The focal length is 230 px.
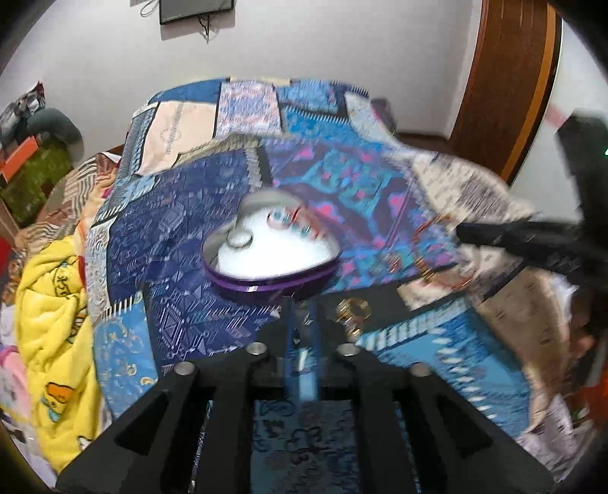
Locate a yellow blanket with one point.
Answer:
[50, 304]

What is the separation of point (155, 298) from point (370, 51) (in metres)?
1.697

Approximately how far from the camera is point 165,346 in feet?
0.487

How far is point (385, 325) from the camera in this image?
0.163 metres

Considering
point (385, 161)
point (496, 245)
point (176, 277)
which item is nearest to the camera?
point (496, 245)

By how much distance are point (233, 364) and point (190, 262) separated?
0.466 feet

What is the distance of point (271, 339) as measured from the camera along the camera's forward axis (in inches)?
3.35

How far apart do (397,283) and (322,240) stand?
7.9cm

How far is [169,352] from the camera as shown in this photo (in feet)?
0.476

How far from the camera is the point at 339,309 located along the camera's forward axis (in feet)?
0.553

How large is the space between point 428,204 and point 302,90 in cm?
57.6

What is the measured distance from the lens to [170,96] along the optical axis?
0.474 meters

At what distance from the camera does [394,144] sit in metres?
0.579

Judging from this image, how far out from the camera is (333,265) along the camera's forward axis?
0.162m

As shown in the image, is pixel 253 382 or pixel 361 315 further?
pixel 361 315

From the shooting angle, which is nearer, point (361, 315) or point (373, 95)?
point (361, 315)

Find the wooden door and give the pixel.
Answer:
(505,76)

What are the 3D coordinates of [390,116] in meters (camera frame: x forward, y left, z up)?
(1.330, -0.571, 0.862)

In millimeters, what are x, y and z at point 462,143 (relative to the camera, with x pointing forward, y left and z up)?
(1610, -1415, 918)
